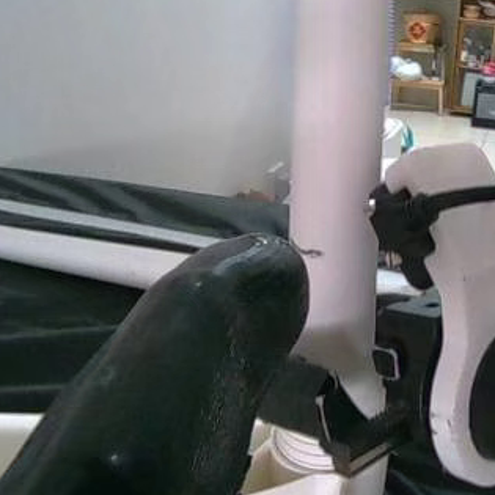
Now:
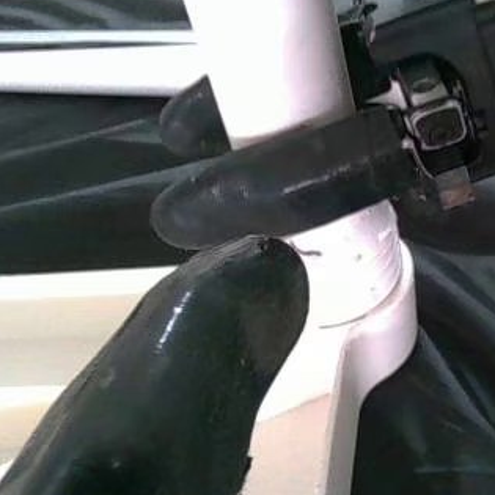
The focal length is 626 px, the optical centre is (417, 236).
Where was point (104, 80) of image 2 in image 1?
[141, 278]
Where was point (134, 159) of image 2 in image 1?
hidden
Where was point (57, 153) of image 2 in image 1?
[95, 341]
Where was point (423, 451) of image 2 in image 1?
out of view
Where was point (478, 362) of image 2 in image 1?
out of view
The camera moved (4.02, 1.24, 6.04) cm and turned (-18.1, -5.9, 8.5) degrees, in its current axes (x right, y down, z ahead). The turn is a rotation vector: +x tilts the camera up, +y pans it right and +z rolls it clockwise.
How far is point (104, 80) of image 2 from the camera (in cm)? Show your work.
Match in image 1: (141, 278)
Lens distortion: too large to triangulate
Depth by eye ≈ 36.7 cm
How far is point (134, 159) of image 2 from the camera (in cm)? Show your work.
Match in image 1: hidden, so can't triangulate
Depth by eye ≈ 31.4 cm
